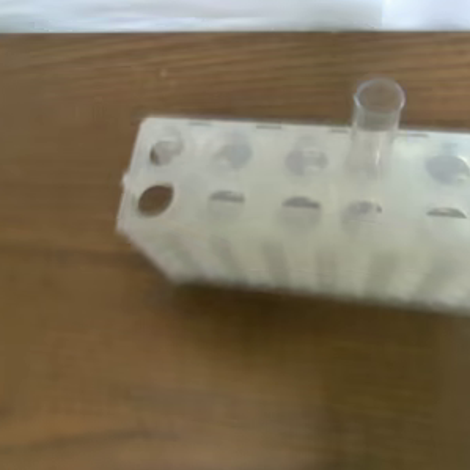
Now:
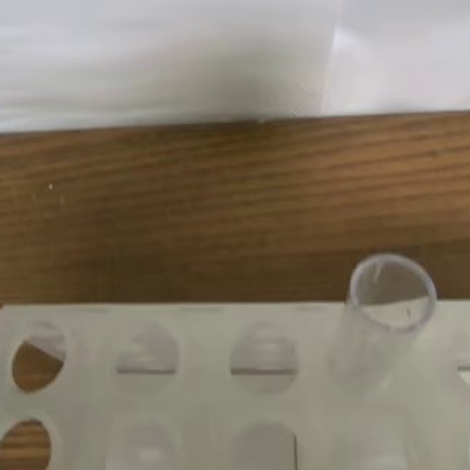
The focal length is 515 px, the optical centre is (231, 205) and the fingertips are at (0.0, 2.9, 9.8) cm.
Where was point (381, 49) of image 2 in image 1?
out of view
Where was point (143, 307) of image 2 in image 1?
[232, 125]
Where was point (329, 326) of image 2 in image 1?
[348, 142]
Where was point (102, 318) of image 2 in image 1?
[206, 129]
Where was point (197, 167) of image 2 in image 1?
[277, 65]
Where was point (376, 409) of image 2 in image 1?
[371, 193]
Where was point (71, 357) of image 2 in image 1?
[186, 149]
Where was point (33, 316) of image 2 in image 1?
[165, 124]
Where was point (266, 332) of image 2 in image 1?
[309, 145]
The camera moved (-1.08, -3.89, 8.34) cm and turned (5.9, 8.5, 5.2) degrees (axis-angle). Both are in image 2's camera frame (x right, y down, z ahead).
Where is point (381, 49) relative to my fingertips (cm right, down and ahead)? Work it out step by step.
Same point in image 1: out of view, so can't triangulate
Depth ≈ 24.1 cm
Right of the camera = (x − centre x) × depth / focal length = (381 − 231) × 24.1 / 515 = 7.0 cm
Down from the camera = (y − centre y) × depth / focal length = (49 − 205) × 24.1 / 515 = -7.3 cm
From the fingertips = (right, down, depth) − fingertips = (7.0, -7.3, 24.1) − (0.0, 2.9, 9.8) = (7.0, -10.2, 14.3) cm
Between the fingers? no
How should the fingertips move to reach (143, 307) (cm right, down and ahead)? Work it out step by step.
Same point in image 1: (232, 125)
Lens distortion: small
Without the rotation = (232, 125) rotated by (-5.9, -8.5, -5.2) degrees = (151, 182)
Disparity in y = 182 − 307 = -125 px
Pixels from centre = 182 − 205 = -23 px
Depth = (focal length × move down − pixels from centre × move ahead) / disparity = (515 × (-3.89) − (-23) × 8.34) / (-125) = (-2003.35 − (-191.82)) / (-125) = -1811.53 / (-125) = 14.5 cm
Right of the camera = (x − centre x) × depth / focal length = (143 − 231) × 14.5 / 515 = -2.5 cm
Down from the camera = (y − centre y) × depth / focal length = (307 − 205) × 14.5 / 515 = 2.9 cm
From the fingertips = (right, down, depth) − fingertips = (-2.5, 2.9, 14.5) − (0.0, 2.9, 9.8) = (-2.5, 0.0, 4.7) cm
Between the fingers? no
